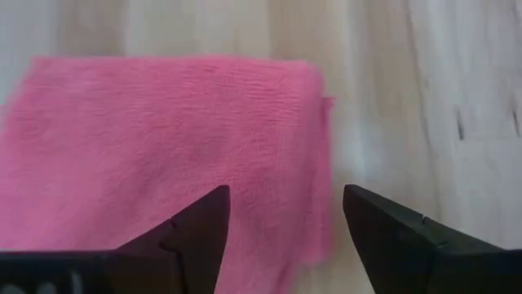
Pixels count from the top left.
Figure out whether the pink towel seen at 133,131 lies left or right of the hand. Left.
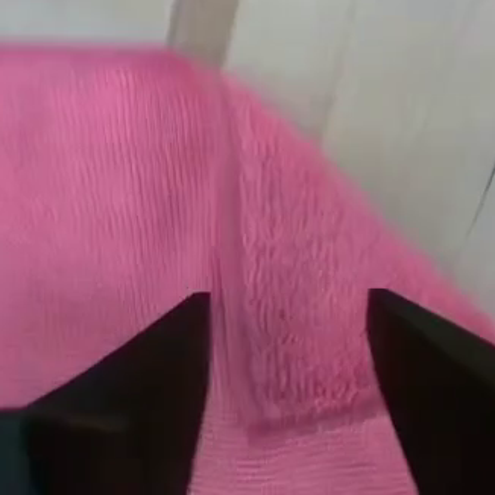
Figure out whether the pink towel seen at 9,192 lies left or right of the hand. Left.
